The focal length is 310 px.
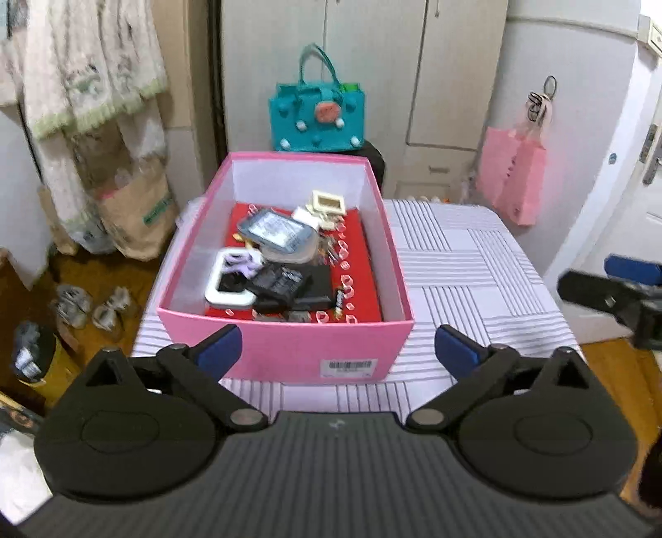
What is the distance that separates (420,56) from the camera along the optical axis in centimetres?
95.9

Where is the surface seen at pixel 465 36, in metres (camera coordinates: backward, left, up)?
(-0.895, -0.510, 0.851)

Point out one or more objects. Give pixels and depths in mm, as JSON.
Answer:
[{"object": "pink cardboard box", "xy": [286, 346], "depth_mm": 244}]

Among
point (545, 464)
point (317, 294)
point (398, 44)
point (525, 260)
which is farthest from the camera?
point (398, 44)

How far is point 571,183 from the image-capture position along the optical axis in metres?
0.704

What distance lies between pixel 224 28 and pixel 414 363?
3.706ft

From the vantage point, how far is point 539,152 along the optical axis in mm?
763

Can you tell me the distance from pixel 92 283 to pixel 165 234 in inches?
21.42

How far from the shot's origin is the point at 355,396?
296 millimetres

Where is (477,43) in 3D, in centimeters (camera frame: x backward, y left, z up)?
(-91.2, -56.8, 84.2)

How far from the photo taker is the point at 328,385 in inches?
11.97

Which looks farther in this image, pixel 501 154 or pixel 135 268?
pixel 135 268

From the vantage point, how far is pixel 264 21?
0.813 meters

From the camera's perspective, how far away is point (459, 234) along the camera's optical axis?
20.49 inches

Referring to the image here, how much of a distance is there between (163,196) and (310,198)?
0.953 m

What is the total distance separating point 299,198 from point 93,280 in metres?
1.383

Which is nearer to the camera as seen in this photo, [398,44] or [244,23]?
[244,23]

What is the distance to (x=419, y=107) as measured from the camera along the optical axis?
110.5cm
